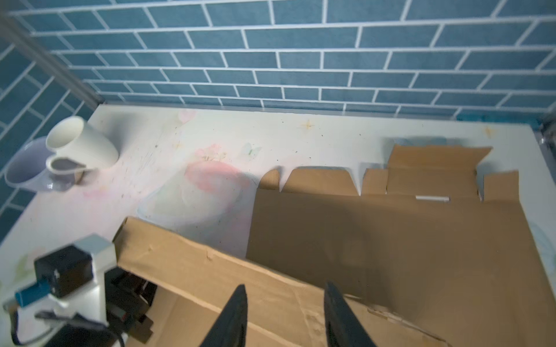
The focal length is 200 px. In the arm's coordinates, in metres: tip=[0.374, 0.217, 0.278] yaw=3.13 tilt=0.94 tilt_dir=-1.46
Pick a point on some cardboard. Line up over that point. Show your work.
Cardboard: pixel (443, 260)
Going straight down, the gripper lands at: (299, 289)
Gap right in the picture ≈ 0.226 m
Gap up in the picture ≈ 0.037 m
Picture right, in the arm's axes = (cos(yaw), sin(yaw)) = (cos(3.13), sin(3.13)) = (-1.000, 0.012)
Picture up, in the arm's axes = (-sin(yaw), cos(yaw)) = (-0.012, -1.000)
Move = gap right * picture right + gap up * picture up = 0.226 * (-1.000, 0.012) + 0.037 * (-0.012, -1.000) = (-0.226, -0.034) m
New position = tip + move = (0.374, 0.217) + (-0.226, -0.034) = (0.148, 0.183) m
Distance to move = sqrt((-0.226)^2 + (-0.034)^2) = 0.229 m
Lined up to begin with (within 0.02 m)? 0.229 >= 0.02, so no
